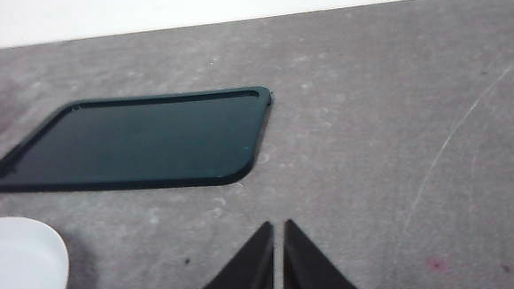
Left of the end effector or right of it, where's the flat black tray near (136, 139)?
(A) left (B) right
A
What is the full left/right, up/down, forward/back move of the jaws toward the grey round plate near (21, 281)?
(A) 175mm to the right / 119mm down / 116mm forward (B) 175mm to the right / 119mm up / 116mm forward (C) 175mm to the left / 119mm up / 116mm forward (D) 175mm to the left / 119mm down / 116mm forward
D
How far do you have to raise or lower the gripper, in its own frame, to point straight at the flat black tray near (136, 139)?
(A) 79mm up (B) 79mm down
B
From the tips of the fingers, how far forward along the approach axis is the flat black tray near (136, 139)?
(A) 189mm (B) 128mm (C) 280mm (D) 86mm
C
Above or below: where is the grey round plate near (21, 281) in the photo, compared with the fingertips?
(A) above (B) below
B
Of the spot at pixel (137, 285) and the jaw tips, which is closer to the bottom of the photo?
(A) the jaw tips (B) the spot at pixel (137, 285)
B
